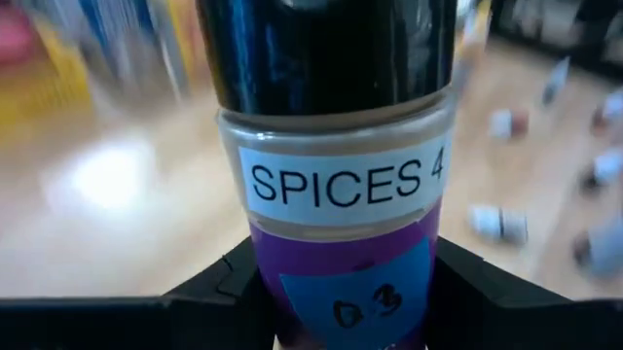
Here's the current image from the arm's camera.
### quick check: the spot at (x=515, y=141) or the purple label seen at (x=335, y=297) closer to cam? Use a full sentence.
In the comparison between the spot at (x=515, y=141) and the purple label seen at (x=335, y=297), the closer to the camera is the purple label seen at (x=335, y=297).

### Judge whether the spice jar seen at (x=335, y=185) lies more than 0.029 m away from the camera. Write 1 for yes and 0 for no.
1

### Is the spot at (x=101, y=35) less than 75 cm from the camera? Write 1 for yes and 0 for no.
1

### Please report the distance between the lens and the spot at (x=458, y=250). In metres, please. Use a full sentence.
The estimated depth of the spot at (x=458, y=250) from the camera is 0.081 m.

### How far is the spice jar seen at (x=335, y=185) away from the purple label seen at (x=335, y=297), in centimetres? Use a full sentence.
The purple label seen at (x=335, y=297) lies at a distance from the spice jar seen at (x=335, y=185) of about 2.5 cm.

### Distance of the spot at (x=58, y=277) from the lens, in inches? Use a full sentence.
The spot at (x=58, y=277) has a depth from the camera of 9.8 in.

